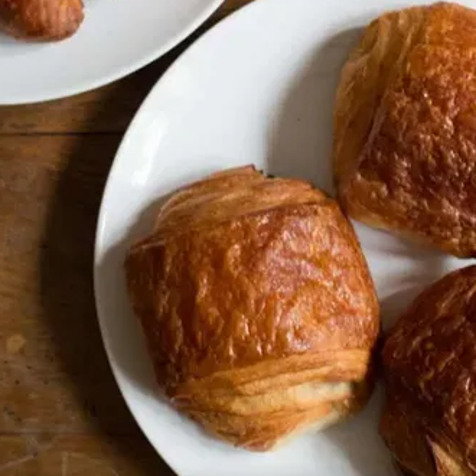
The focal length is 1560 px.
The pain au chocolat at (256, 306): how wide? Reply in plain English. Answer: A grasp on the pain au chocolat at (256, 306) requires a jaw opening of about 9.5cm.
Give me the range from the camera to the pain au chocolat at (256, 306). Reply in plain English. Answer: The range from the camera to the pain au chocolat at (256, 306) is 63.5cm.
